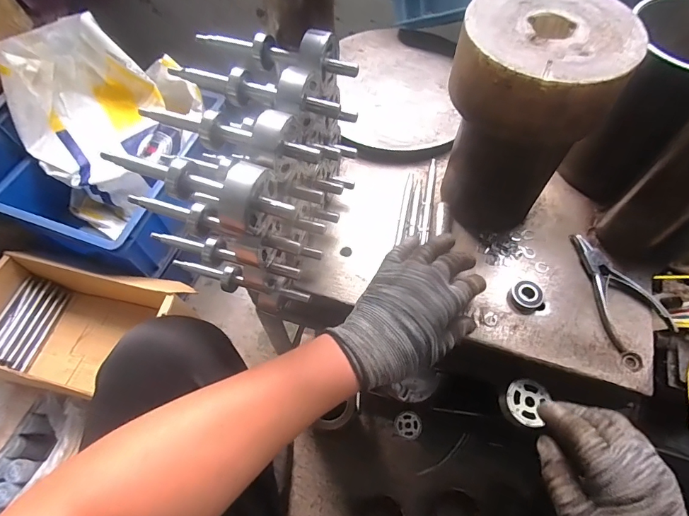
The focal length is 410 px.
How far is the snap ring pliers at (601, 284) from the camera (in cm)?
45.8
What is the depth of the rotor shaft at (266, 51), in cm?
37.5
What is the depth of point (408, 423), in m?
0.800
